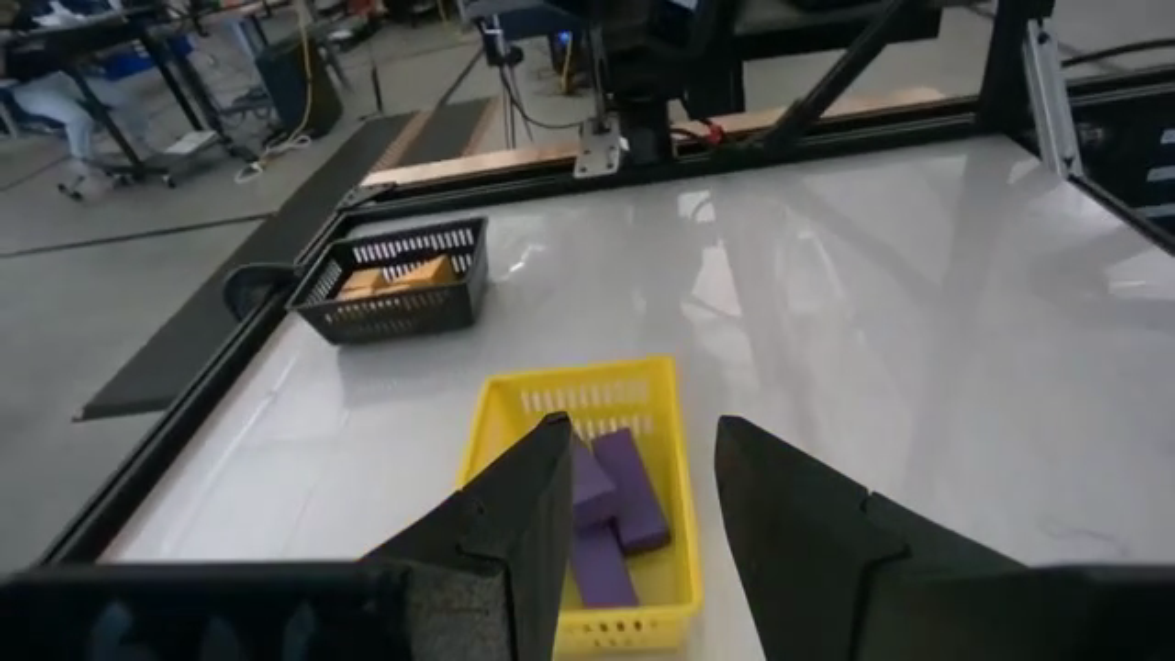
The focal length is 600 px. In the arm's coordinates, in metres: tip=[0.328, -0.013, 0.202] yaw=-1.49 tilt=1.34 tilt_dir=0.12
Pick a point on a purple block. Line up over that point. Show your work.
Purple block: at (643, 526)
Going straight down, the gripper lands: below the picture
Error right in the picture ≈ -0.014 m
Error up in the picture ≈ 0.127 m
Picture right, in the arm's axes = (cos(yaw), sin(yaw)) = (cos(-1.49), sin(-1.49)) = (0.081, -0.997)
Picture up, in the arm's axes = (-sin(yaw), cos(yaw)) = (0.997, 0.081)
Move = error right × picture right + error up × picture up = -0.014 × (0.081, -0.997) + 0.127 × (0.997, 0.081) = (0.125, 0.024) m
New position = tip + move = (0.328, -0.013) + (0.125, 0.024) = (0.453, 0.011) m
Distance to move = √(0.125² + 0.024²) = 0.127 m
Lined up already (within 0.02 m)? 0.127 ≥ 0.02, so no
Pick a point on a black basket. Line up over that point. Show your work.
Black basket: at (437, 309)
Going straight down, the gripper lands: below the picture
Error right in the picture ≈ -0.176 m
Error up in the picture ≈ 0.364 m
Picture right, in the arm's axes = (cos(yaw), sin(yaw)) = (cos(-1.49), sin(-1.49)) = (0.081, -0.997)
Picture up, in the arm's axes = (-sin(yaw), cos(yaw)) = (0.997, 0.081)
Move = error right × picture right + error up × picture up = -0.176 × (0.081, -0.997) + 0.364 × (0.997, 0.081) = (0.349, 0.205) m
New position = tip + move = (0.328, -0.013) + (0.349, 0.205) = (0.677, 0.192) m
Distance to move = √(0.349² + 0.205²) = 0.405 m
Lined up already (within 0.02 m)? 0.405 ≥ 0.02, so no
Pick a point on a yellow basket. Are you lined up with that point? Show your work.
Yellow basket: at (614, 395)
Going straight down, the gripper lands: below the picture
Error right in the picture ≈ -0.024 m
Error up in the picture ≈ 0.211 m
Picture right, in the arm's axes = (cos(yaw), sin(yaw)) = (cos(-1.49), sin(-1.49)) = (0.081, -0.997)
Picture up, in the arm's axes = (-sin(yaw), cos(yaw)) = (0.997, 0.081)
Move = error right × picture right + error up × picture up = -0.024 × (0.081, -0.997) + 0.211 × (0.997, 0.081) = (0.208, 0.041) m
New position = tip + move = (0.328, -0.013) + (0.208, 0.041) = (0.536, 0.028) m
Distance to move = √(0.208² + 0.041²) = 0.212 m
Lined up (within 0.02 m)? 0.212 ≥ 0.02, so no
